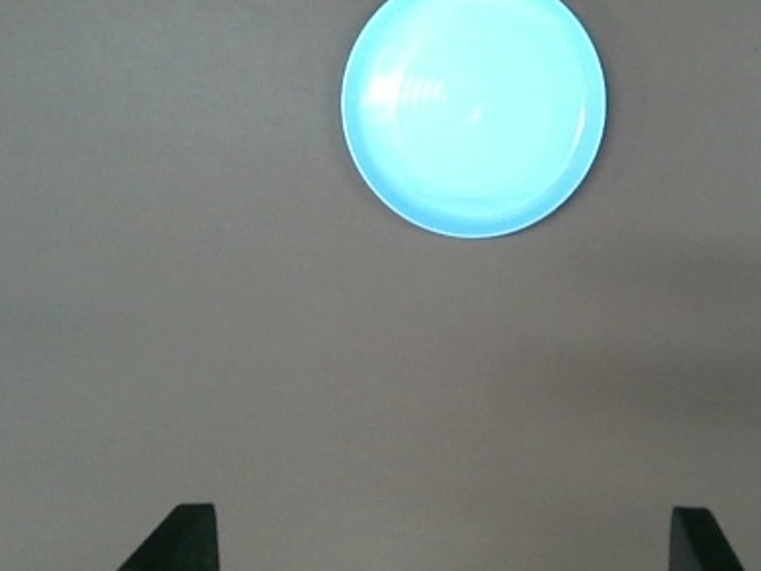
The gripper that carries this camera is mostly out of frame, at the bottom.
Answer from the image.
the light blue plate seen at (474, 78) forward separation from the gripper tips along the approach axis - 15.7 inches.
